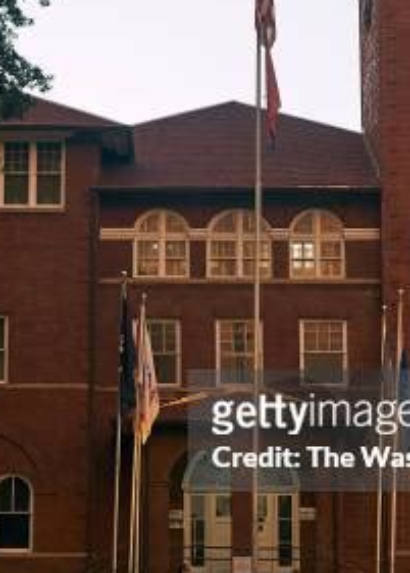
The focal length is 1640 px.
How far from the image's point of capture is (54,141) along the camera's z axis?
44866 mm

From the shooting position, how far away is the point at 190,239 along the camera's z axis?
44891 mm

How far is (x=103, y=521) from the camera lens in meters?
43.3

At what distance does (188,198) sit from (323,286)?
4.39 meters

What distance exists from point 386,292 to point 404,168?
11.3 ft

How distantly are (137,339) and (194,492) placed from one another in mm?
11415

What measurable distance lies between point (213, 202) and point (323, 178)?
3145 millimetres

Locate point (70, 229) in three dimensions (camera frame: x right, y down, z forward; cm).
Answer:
(-364, -155, 4460)

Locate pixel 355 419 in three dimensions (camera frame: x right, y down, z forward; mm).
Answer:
(3975, 3488, 43352)

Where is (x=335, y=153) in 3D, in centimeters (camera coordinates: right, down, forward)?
(374, -379, 4689)

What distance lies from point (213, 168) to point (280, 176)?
194 centimetres

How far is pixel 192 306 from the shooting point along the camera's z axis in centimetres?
4455

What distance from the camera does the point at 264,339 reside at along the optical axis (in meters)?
44.4

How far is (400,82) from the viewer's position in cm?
4440

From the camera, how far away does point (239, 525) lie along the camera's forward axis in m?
43.4

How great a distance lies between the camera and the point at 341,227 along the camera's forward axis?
45.0m

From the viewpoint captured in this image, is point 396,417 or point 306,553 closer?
point 396,417

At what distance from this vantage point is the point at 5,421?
43818 millimetres

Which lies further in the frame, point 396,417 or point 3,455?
point 3,455

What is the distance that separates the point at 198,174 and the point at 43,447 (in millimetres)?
8609
